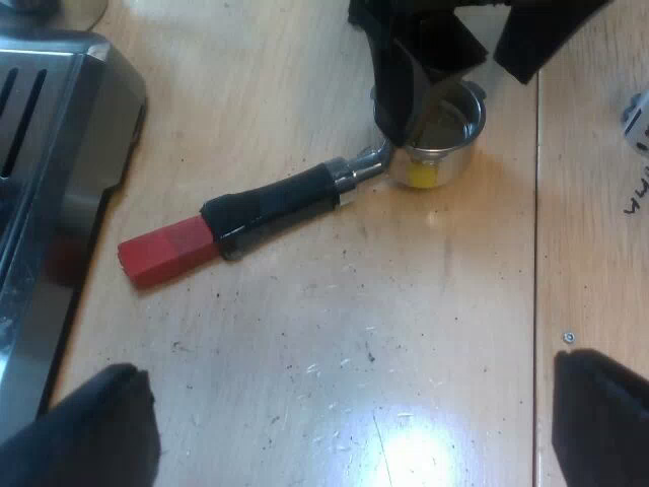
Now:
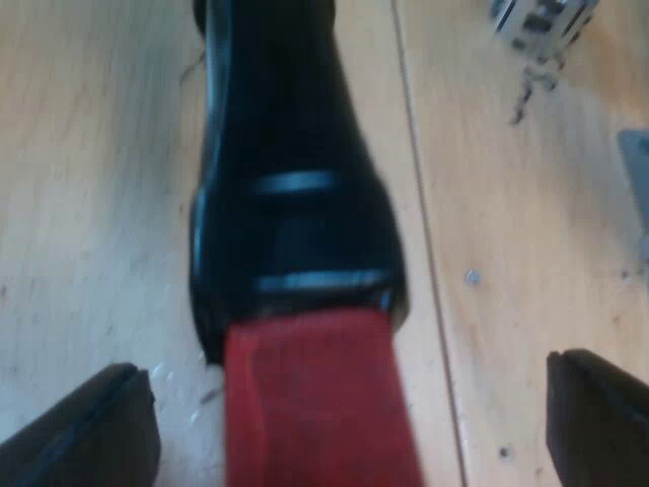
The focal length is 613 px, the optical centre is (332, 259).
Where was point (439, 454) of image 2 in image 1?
[517, 473]
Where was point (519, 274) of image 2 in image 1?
[612, 341]
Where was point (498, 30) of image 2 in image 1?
[626, 133]
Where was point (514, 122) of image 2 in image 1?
[629, 211]
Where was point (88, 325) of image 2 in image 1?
[269, 326]
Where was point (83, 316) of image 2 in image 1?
[267, 319]
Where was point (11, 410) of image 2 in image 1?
[212, 376]
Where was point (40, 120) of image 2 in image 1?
[256, 179]
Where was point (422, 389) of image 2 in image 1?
[511, 419]
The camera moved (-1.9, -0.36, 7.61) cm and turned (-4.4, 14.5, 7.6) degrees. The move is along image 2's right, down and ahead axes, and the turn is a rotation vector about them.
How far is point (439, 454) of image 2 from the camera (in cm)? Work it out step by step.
Match in image 1: (517, 473)
Lens distortion: small
Corrected for the turn = (517, 473) rotated by (4.4, -14.5, -7.6) degrees = (376, 398)
Shift in x = 376 - 439 = -63 px
Pixels from centre = 376 - 332 = 44 px
Depth = (focal length · move right - pixels from centre · move ahead) / shift = (613 · (-1.9) - 44 · 7.61) / (-63) = (-1164.7 - 334.84) / (-63) = -1499.54 / (-63) = 23.8 cm
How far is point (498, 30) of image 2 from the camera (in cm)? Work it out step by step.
Match in image 1: (626, 133)
Lens distortion: small
Corrected for the turn = (626, 133) rotated by (4.4, -14.5, -7.6) degrees = (436, 69)
Shift in x = 436 - 498 = -62 px
Pixels from centre = 436 - 332 = 104 px
Depth = (focal length · move right - pixels from centre · move ahead) / shift = (613 · (-1.9) - 104 · 7.61) / (-62) = (-1164.7 - 791.44) / (-62) = -1956.14 / (-62) = 31.6 cm
